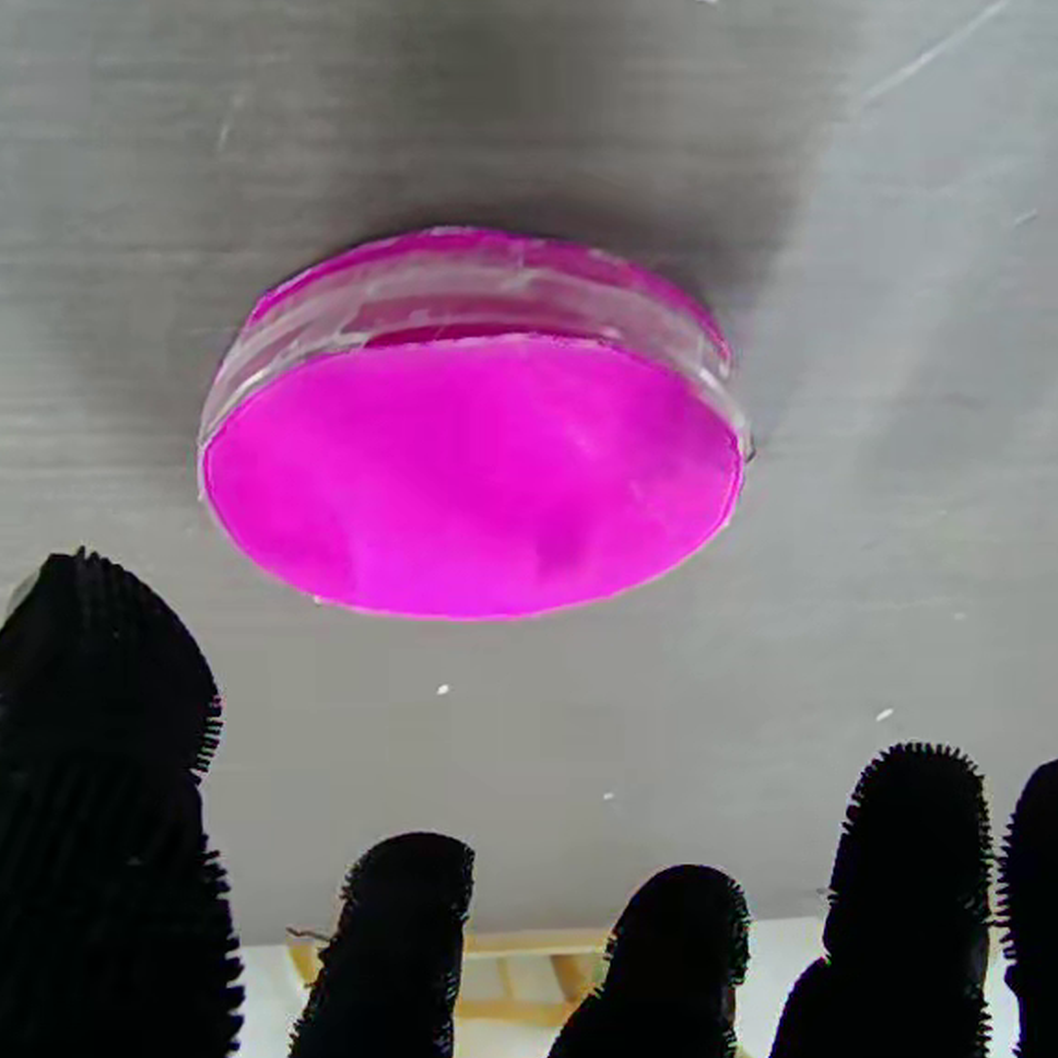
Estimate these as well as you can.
> open gripper how much for the pink dish? Reply in plain English.
Probably around 8.4 centimetres.
> What distance separates the pink dish from the camera? Reply in plain English.
The depth is 15.6 centimetres.
